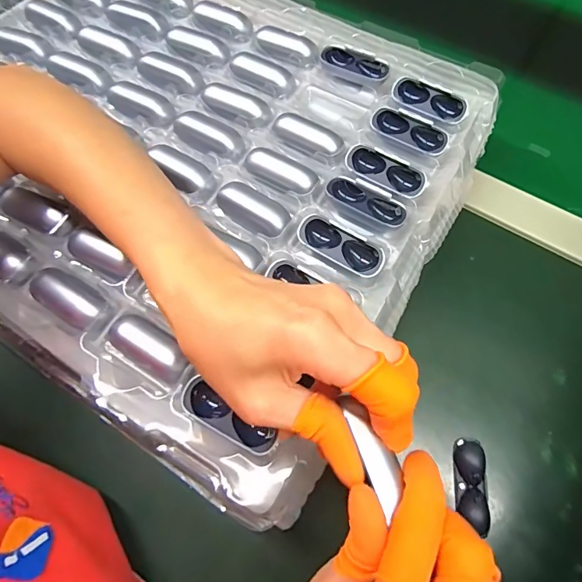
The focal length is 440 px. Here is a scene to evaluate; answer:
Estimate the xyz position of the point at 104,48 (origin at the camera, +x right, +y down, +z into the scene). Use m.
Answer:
(-0.159, -0.211, 0.368)

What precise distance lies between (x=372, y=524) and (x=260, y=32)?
37.1 cm

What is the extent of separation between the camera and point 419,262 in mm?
297

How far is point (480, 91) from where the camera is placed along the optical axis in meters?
0.314

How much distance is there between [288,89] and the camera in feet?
1.121

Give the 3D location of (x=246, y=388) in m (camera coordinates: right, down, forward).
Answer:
(-0.017, 0.038, 0.185)

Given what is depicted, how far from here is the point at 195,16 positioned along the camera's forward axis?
37.8 cm

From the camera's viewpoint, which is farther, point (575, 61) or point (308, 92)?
point (575, 61)

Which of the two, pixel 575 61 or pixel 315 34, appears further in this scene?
pixel 575 61

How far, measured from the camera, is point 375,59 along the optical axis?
333mm

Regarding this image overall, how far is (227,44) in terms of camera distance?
363 millimetres

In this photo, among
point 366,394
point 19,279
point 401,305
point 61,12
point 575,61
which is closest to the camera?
point 366,394

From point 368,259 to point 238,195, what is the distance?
0.103 m

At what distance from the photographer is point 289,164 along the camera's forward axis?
12.44 inches

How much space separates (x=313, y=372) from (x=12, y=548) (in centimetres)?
16.1

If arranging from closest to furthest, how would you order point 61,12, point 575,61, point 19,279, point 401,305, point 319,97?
point 401,305, point 19,279, point 319,97, point 61,12, point 575,61

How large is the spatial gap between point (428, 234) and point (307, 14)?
0.752 ft

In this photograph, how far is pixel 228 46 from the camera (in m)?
0.364

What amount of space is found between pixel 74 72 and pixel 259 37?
0.518ft

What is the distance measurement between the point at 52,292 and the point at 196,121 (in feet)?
0.520

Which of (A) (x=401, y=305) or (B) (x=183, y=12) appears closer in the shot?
(A) (x=401, y=305)

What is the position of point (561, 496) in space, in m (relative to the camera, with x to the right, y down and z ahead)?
(0.176, 0.131, 0.286)

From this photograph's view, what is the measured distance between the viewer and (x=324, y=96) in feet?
1.134
